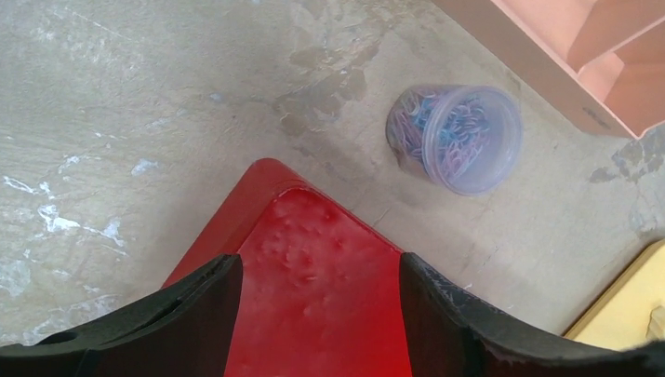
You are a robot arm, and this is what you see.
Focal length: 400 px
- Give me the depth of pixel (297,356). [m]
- ~0.182m
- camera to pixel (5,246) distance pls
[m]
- ~0.194m
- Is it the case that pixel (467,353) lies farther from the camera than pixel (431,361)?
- no
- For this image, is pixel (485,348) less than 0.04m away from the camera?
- no
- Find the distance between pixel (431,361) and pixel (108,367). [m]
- ~0.071m
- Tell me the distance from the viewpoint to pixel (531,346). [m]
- ~0.063m
